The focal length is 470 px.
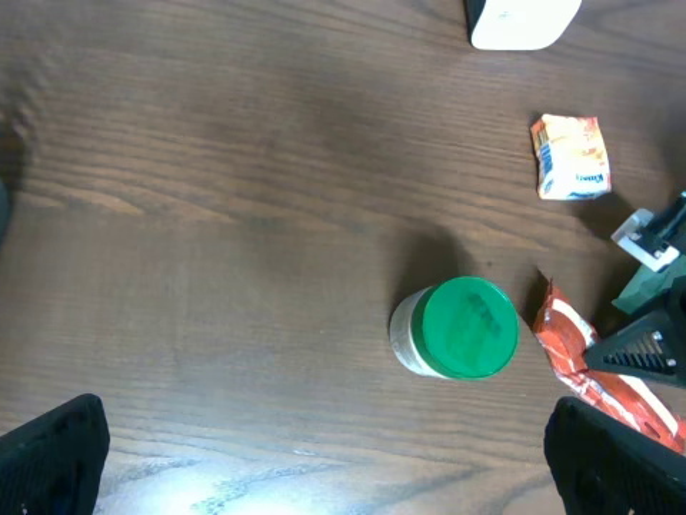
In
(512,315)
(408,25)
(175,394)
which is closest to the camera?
(512,315)

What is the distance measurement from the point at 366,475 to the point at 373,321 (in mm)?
117

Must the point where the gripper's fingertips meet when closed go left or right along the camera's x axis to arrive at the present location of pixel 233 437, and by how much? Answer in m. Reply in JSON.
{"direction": "left", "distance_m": 0.076}

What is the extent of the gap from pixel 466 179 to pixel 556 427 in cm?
34.6

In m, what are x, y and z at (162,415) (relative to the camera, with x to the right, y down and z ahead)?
(-0.133, 0.116, 0.334)

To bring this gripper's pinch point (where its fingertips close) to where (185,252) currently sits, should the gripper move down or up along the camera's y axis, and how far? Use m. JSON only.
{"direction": "up", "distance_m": 0.038}

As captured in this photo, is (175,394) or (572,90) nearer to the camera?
(175,394)

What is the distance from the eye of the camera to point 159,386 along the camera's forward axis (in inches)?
13.32

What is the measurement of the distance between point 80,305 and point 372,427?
0.240 metres

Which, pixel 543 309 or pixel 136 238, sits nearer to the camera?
pixel 136 238

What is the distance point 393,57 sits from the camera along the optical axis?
16.99 inches

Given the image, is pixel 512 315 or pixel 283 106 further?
pixel 283 106

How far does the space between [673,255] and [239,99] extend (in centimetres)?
35.3

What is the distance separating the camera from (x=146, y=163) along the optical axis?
371mm

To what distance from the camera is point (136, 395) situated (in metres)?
0.334

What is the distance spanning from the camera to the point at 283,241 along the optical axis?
37.7 centimetres

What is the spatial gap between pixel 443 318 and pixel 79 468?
0.233m

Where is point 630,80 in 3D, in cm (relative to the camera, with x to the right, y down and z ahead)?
(28.7, -17.7, 47.2)

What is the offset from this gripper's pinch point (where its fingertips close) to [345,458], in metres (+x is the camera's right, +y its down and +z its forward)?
(0.006, 0.118, 0.255)

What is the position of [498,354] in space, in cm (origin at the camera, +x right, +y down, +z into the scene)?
(9.6, 6.0, 29.3)

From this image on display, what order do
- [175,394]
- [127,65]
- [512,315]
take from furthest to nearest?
[127,65], [175,394], [512,315]

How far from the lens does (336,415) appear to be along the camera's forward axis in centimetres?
35.6

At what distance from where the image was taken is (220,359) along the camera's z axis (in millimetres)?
350

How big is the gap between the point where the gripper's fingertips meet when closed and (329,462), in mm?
280

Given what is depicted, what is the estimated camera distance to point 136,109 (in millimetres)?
379

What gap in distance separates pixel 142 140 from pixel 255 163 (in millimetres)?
94

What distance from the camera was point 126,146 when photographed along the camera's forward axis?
1.219 feet
